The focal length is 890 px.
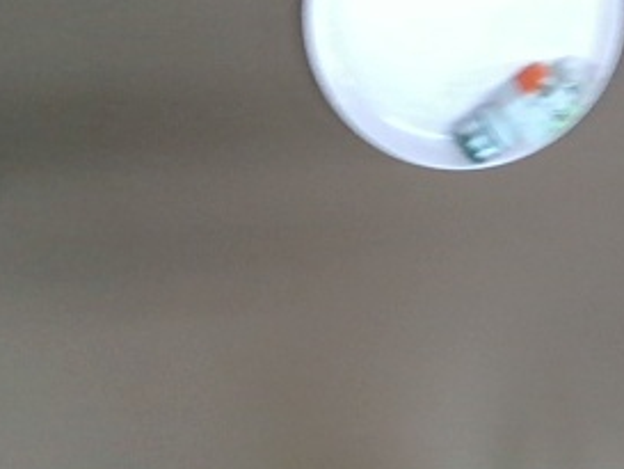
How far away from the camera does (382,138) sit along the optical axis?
55.5 centimetres

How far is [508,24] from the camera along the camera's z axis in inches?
20.93

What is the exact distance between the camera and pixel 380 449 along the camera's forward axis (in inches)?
27.10

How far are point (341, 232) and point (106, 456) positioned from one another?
10.27 inches

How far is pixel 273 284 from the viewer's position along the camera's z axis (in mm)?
620

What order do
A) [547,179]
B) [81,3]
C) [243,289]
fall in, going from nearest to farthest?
[81,3]
[547,179]
[243,289]

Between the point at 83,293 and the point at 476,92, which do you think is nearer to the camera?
the point at 476,92

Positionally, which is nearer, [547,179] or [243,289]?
[547,179]

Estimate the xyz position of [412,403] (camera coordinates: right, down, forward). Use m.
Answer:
(0.077, 0.129, 0.667)

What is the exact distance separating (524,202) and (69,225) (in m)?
0.297

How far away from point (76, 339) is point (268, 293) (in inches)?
5.41

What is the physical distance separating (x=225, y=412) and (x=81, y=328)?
0.120m

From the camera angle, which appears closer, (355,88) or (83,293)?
(355,88)

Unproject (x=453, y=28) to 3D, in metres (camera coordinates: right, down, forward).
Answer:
(0.086, -0.123, 0.534)

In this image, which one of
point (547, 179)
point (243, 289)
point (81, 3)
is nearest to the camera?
point (81, 3)

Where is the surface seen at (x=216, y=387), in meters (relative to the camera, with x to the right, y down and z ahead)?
(-0.069, 0.113, 0.661)

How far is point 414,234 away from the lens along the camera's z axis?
1.968ft

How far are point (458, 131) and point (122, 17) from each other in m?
0.205

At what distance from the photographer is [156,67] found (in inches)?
21.78

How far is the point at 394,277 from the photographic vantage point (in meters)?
0.617

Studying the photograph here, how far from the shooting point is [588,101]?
53.1 centimetres

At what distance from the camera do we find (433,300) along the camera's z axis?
2.047 ft

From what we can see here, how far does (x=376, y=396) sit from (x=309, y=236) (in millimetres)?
144
